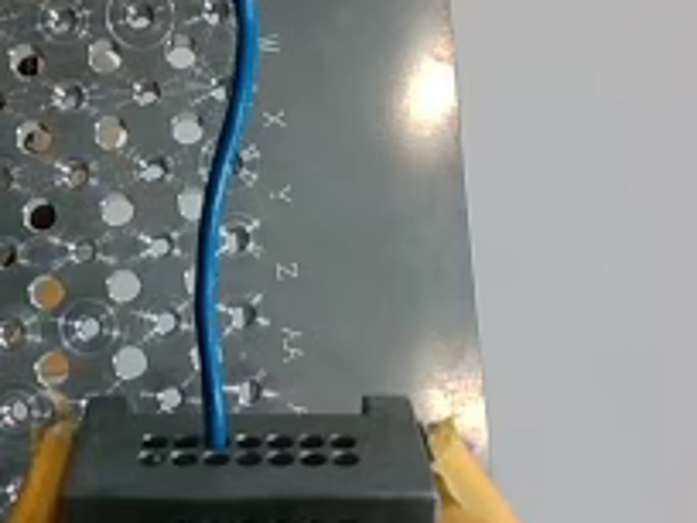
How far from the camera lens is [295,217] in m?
0.271

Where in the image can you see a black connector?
(254, 480)

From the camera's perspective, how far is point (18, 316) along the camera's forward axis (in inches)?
10.05

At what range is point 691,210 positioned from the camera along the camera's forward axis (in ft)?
0.984

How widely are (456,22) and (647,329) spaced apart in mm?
100

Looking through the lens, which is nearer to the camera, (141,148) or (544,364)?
(141,148)

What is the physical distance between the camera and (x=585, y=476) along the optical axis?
0.963 feet

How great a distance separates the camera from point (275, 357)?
0.267m

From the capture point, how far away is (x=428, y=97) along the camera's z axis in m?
0.281

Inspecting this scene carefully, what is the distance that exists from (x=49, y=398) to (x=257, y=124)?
9.0 centimetres

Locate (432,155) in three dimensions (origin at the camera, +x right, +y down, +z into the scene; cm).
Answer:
(2.2, -2.8, 28.0)

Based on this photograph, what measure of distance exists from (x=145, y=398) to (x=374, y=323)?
0.063 meters

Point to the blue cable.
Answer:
(220, 203)

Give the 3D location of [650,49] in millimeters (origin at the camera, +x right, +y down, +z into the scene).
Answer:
(82, -58, 300)

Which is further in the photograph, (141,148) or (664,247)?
(664,247)

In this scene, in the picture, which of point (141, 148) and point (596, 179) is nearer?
point (141, 148)

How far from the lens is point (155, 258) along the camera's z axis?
0.263 metres

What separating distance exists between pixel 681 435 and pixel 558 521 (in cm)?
4.2

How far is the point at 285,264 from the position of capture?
0.270 metres
